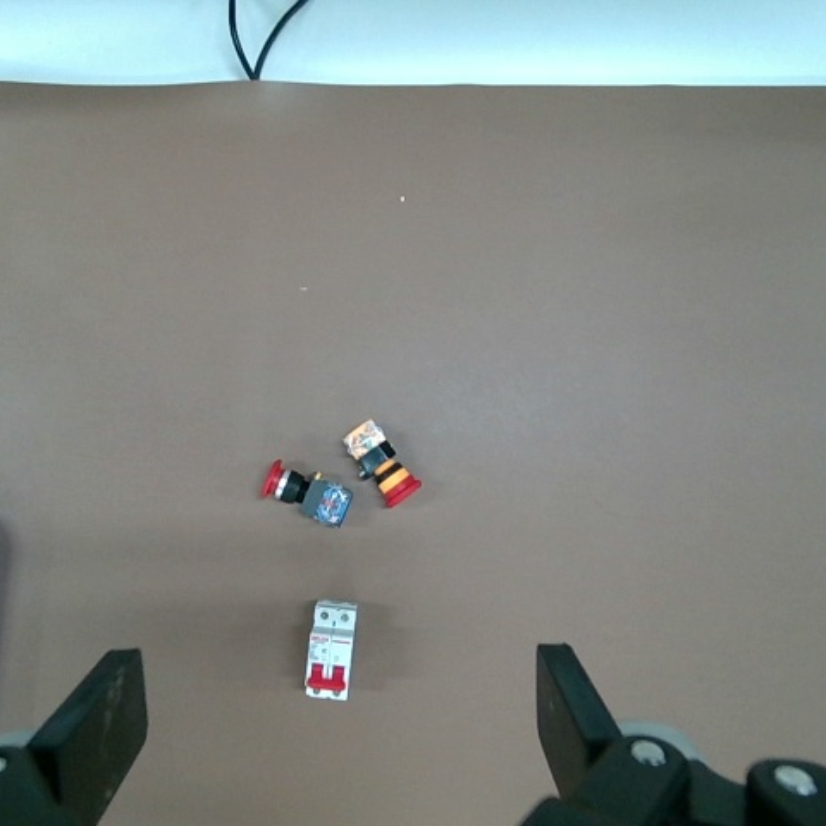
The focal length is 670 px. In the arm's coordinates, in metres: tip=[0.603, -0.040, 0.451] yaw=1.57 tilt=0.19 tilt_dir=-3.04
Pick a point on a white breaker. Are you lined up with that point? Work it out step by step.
White breaker: at (336, 618)
Where the gripper would land: (378, 518)
Error right in the picture ~ -0.036 m
Error up in the picture ~ -0.082 m
Picture right, in the arm's axes = (cos(yaw), sin(yaw)) = (cos(1.57), sin(1.57)) = (0.001, 1.000)
Picture up, in the arm's axes = (-sin(yaw), cos(yaw)) = (-1.000, 0.001)
Move = error right * picture right + error up * picture up = -0.036 * (0.001, 1.000) + (-0.082) * (-1.000, 0.001) = (0.082, -0.036) m
Target = tip + move = (0.603, -0.040) + (0.082, -0.036) = (0.685, -0.076) m
Distance to move = sqrt(0.082**2 + (-0.036)**2) = 0.090 m
Lined up (within 0.02 m)? 0.090 >= 0.02, so no
